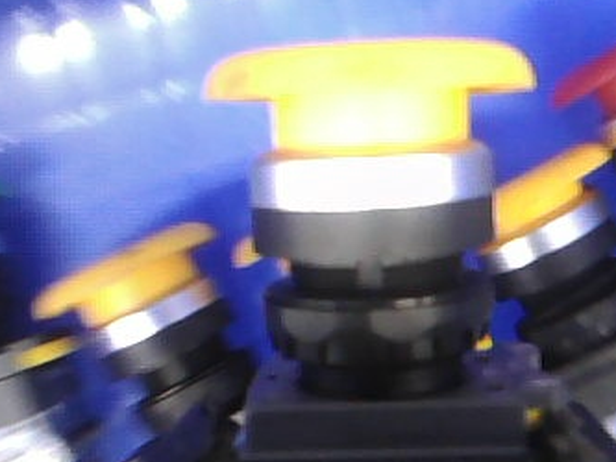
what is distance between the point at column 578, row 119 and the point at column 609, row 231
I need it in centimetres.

Approx. 3.6 centimetres.

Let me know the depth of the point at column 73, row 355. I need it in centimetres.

Approx. 20.5 centimetres.

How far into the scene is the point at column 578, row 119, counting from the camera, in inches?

Approx. 7.9 inches.

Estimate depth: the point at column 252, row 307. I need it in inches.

Approx. 8.2 inches.

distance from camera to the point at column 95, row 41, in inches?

Approx. 8.6 inches.

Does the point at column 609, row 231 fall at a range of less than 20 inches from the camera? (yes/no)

Yes.

